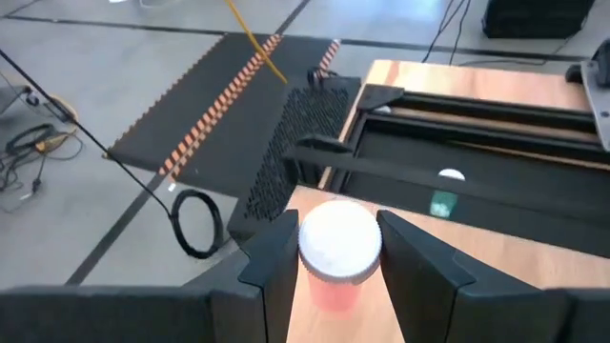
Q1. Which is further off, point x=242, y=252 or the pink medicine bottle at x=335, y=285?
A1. the pink medicine bottle at x=335, y=285

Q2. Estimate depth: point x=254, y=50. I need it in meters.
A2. approx. 2.35 m

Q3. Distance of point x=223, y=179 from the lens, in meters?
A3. approx. 1.56 m

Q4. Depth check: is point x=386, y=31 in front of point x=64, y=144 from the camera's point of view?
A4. no

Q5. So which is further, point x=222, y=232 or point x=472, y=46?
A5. point x=472, y=46

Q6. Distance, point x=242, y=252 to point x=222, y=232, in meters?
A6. approx. 1.33 m

